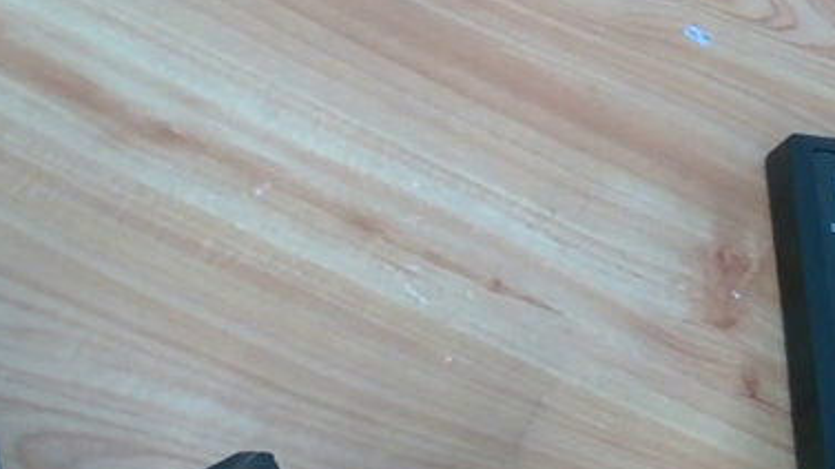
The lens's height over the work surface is 23.6 cm.
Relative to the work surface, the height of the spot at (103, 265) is 0.0 cm.
